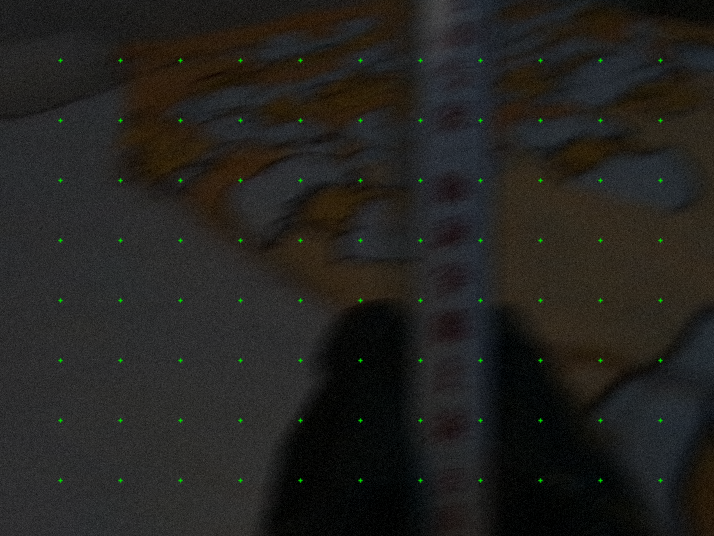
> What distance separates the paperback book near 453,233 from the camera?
7.2 cm
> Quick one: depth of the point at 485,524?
6.3 cm
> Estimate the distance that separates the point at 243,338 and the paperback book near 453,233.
37.8 cm
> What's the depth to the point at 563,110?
66.7 cm
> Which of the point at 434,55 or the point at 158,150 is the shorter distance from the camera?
The point at 434,55
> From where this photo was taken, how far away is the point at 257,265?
50.8 cm
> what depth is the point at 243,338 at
43.1 cm
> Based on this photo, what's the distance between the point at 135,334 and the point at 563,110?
54.0 cm
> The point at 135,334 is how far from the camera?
45.6 cm
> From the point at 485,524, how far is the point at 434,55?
6.2 cm
